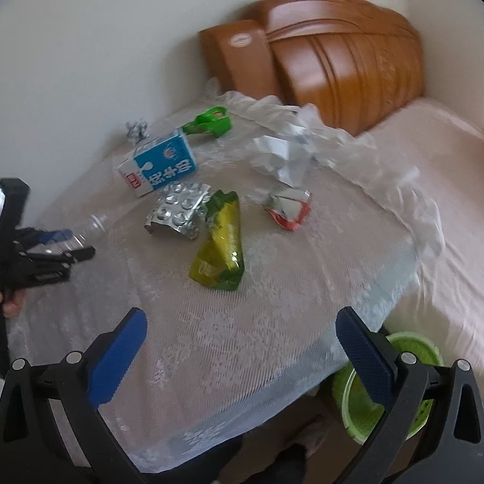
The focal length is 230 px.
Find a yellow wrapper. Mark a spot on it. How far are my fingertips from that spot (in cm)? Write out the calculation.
Where the fingertips would meet: pixel (242, 308), depth: about 12.9 cm
Yellow wrapper: pixel (217, 266), depth: about 23.0 cm
Forward = object depth - fingertip depth = 23.0 - 12.9 = 10.1 cm
Right of the fingertips: about -2.5 cm
Down from the fingertips: about -1.5 cm
Distance = sqrt(forward^2 + right^2 + down^2) = sqrt(10.1^2 + (-2.5)^2 + (-1.5)^2) = 10.5 cm
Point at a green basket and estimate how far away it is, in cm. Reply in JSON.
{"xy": [360, 414], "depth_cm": 44.5}
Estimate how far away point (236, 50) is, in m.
0.386
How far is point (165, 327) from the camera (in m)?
0.222
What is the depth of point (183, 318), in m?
0.224
